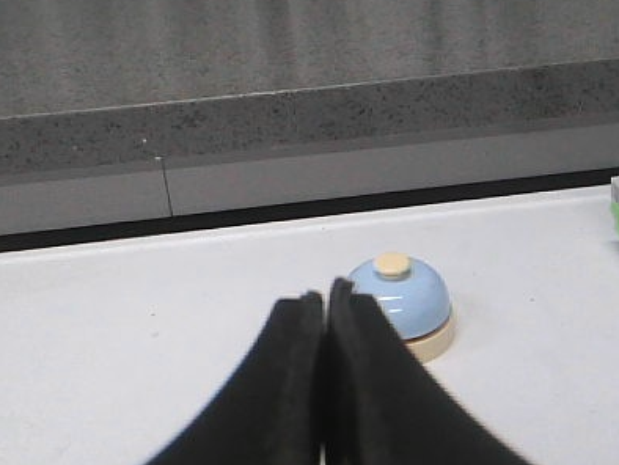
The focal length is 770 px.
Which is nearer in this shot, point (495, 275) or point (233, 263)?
point (495, 275)

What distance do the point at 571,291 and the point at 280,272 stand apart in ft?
0.564

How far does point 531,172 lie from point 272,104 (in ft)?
0.623

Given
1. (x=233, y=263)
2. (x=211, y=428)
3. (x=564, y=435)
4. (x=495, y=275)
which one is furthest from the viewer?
(x=233, y=263)

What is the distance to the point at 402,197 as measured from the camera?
550mm

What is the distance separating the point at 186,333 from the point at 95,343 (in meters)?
0.050

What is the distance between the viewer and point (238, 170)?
1.726 ft

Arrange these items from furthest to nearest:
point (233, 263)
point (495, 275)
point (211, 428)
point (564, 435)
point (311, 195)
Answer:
point (311, 195) → point (233, 263) → point (495, 275) → point (564, 435) → point (211, 428)

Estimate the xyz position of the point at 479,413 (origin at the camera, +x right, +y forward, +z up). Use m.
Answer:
(0.079, 0.369, -0.084)

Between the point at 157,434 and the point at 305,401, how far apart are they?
0.308m

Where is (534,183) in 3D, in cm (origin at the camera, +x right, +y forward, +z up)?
(15.9, 54.5, 3.5)

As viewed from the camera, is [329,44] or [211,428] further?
[329,44]

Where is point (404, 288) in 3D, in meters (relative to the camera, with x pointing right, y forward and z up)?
(0.049, 0.398, -0.028)

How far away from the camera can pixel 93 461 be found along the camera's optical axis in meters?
0.363

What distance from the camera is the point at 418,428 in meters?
0.077

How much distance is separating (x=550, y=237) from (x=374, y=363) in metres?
0.429

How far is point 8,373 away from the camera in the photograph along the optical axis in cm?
42.1

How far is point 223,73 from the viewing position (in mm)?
535

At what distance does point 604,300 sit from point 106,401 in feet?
0.889

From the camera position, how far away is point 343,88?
0.492 m

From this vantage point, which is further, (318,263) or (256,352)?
(318,263)

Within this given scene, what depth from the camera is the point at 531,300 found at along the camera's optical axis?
440 mm

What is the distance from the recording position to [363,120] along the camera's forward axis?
1.654 feet
